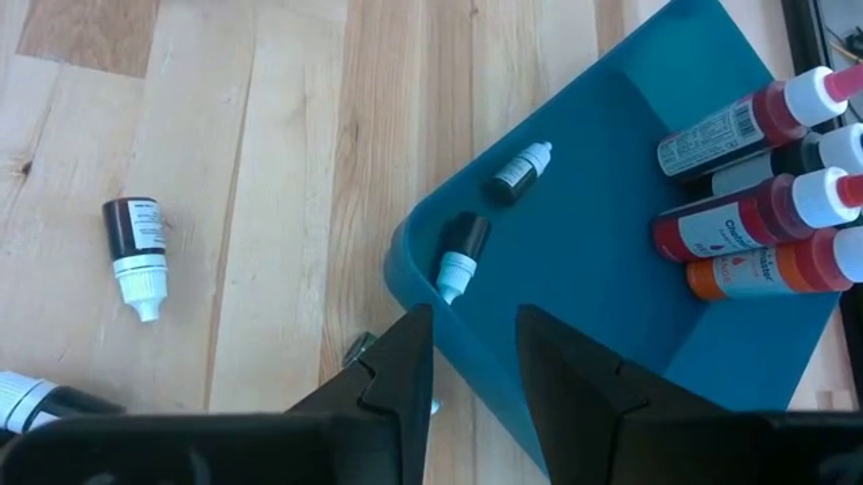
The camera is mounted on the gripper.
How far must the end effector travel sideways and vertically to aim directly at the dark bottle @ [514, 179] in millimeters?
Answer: 32 millimeters to the right and 7 millimeters up should do it.
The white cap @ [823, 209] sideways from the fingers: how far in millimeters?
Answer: I'd say 172 millimeters to the right.
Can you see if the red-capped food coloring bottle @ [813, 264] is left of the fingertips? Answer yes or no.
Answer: No.
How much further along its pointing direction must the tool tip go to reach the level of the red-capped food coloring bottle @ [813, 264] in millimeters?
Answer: 108 millimeters along the approach axis.
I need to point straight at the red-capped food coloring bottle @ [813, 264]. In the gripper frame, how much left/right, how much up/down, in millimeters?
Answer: In the gripper's own frame, pointing the fingers straight at the red-capped food coloring bottle @ [813, 264] calls for a shift of 183 millimeters to the right and 32 millimeters down.
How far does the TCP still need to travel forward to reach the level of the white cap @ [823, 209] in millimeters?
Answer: The white cap @ [823, 209] is 101 millimeters ahead.
